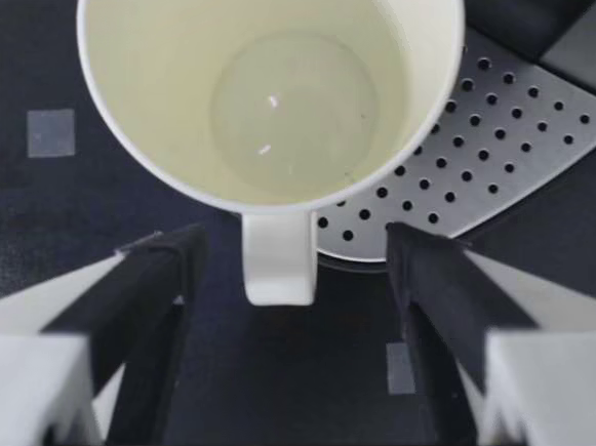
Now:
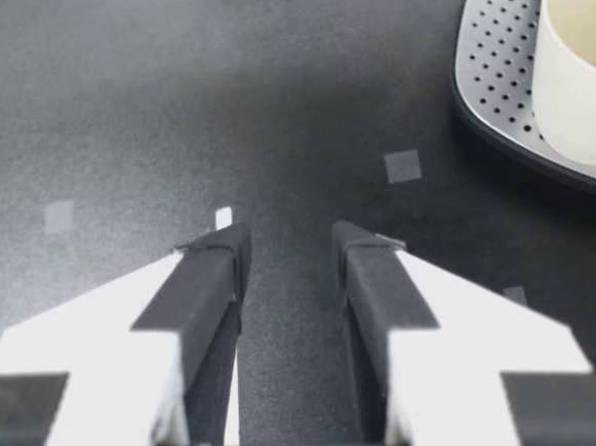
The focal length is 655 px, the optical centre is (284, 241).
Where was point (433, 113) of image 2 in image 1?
hidden
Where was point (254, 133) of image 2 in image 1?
out of view
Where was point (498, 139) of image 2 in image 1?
hidden
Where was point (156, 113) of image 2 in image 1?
out of view
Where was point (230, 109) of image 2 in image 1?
out of view
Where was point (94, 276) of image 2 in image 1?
out of view
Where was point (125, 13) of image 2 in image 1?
out of view
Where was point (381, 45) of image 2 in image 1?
out of view
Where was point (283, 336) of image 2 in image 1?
out of view
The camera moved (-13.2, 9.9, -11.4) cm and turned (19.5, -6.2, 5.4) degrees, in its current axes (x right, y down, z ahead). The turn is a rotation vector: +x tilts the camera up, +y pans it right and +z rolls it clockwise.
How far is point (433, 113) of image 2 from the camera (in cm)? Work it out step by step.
In image 1: hidden, so can't triangulate
Depth ≈ 38.6 cm
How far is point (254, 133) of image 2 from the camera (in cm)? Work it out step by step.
In image 1: out of view, so can't triangulate
Depth ≈ 40.3 cm
